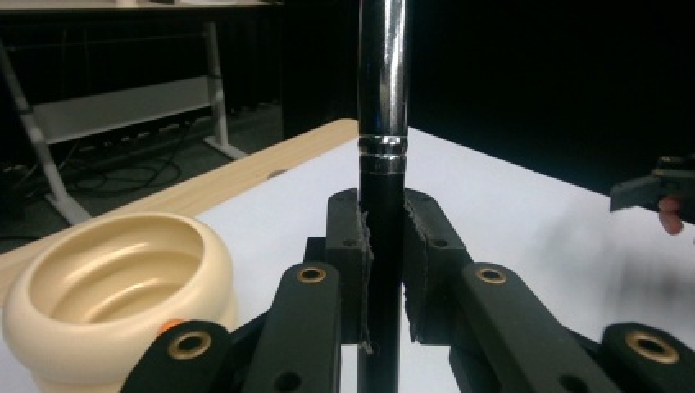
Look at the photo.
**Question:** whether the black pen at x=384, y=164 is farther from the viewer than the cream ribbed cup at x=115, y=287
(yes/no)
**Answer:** No

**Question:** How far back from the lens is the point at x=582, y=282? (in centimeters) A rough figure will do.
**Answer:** Approximately 34cm

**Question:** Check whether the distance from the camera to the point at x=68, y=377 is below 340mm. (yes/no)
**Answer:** Yes

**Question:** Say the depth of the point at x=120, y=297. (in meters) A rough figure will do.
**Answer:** Approximately 0.24m

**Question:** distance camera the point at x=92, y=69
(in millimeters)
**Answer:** Approximately 1368mm

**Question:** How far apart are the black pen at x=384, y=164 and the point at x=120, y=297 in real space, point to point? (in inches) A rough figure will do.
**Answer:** Approximately 9in

